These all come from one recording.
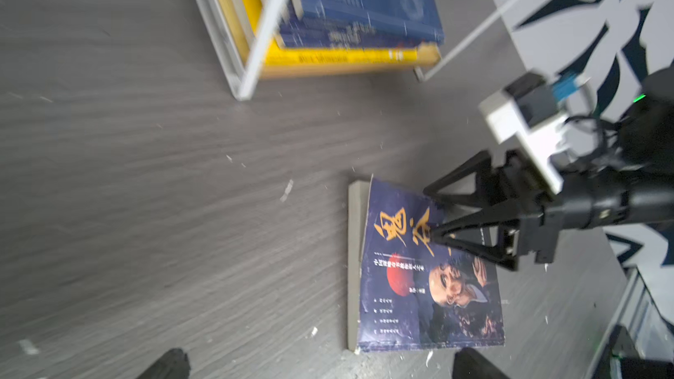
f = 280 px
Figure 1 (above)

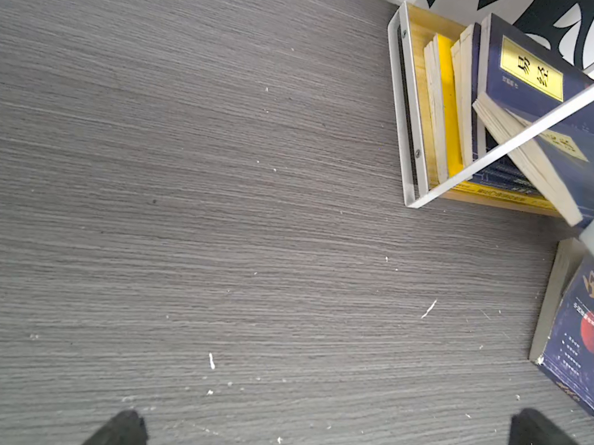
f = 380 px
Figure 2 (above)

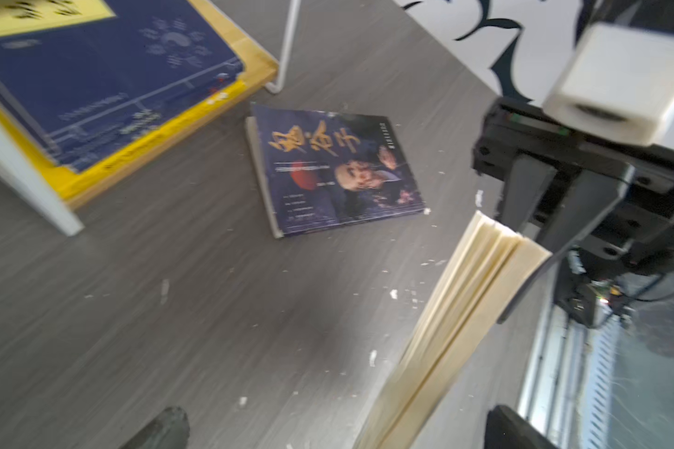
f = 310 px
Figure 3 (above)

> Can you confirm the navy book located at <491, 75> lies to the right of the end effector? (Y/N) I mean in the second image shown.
Y.
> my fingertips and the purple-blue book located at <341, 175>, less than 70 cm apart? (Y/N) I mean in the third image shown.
Y.
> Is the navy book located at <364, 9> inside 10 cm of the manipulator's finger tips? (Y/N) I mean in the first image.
N.
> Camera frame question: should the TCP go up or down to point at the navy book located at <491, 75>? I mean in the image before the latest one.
The answer is up.
